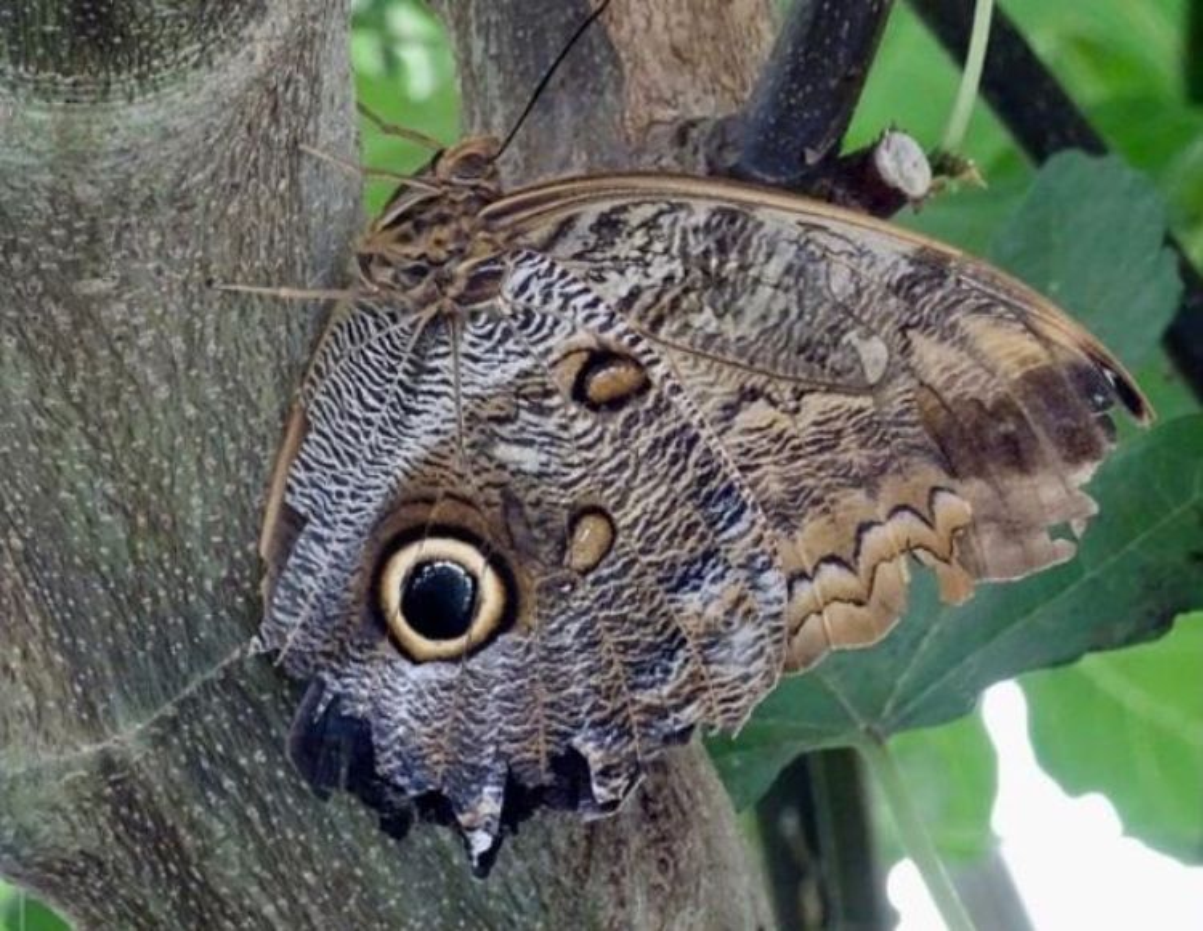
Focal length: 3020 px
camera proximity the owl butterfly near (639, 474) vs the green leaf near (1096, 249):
the owl butterfly
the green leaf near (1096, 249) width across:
1.0 inches
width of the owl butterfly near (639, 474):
3.5 inches
